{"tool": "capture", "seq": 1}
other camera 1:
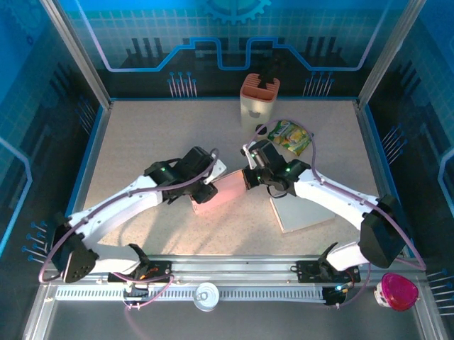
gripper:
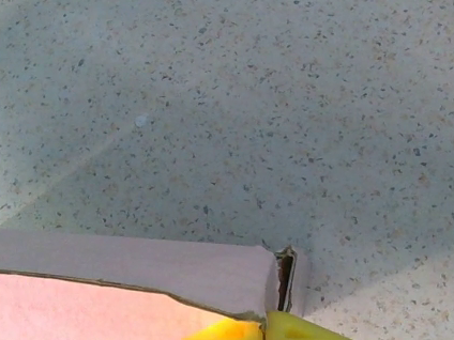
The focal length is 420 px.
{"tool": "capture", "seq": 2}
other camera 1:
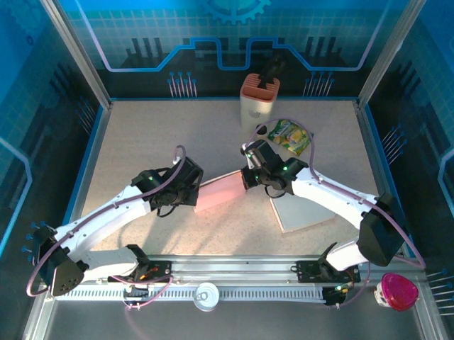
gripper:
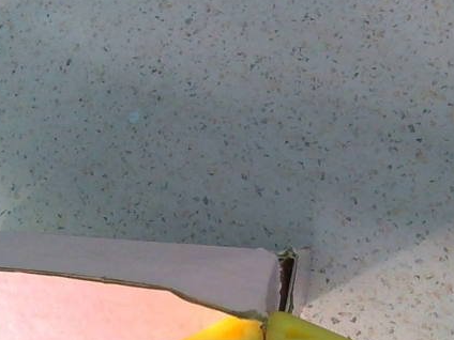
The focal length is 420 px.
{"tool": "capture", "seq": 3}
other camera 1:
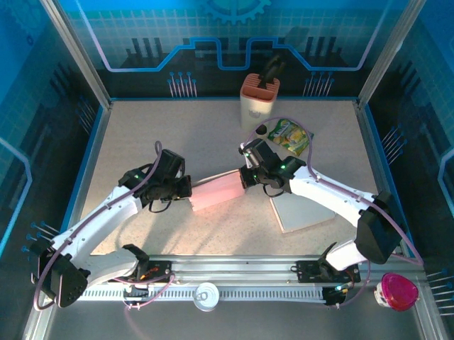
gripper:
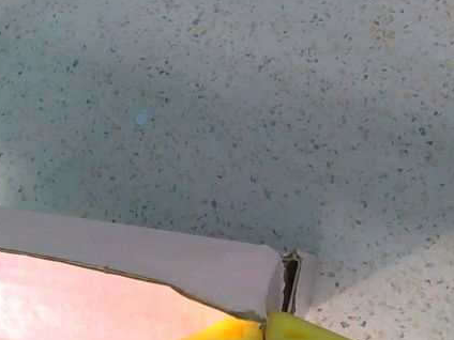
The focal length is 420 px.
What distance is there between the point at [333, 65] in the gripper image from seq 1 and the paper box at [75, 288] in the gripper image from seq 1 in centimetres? 20.4 centimeters
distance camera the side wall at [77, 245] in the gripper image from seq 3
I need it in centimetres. 11.3 centimeters
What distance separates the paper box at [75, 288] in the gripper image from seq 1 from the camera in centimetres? 9.6 centimeters
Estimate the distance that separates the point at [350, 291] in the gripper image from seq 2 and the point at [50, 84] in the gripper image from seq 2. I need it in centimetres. 23.2 centimeters
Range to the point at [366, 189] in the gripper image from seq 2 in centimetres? 22.6 centimeters
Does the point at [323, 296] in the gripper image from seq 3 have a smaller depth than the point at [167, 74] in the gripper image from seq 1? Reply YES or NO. YES
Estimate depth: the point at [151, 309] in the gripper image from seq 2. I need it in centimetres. 9.4 centimeters
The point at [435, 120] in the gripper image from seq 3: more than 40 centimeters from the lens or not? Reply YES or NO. NO
